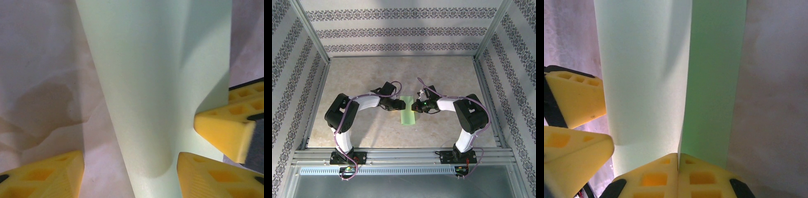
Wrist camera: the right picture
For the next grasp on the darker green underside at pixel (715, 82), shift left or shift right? right
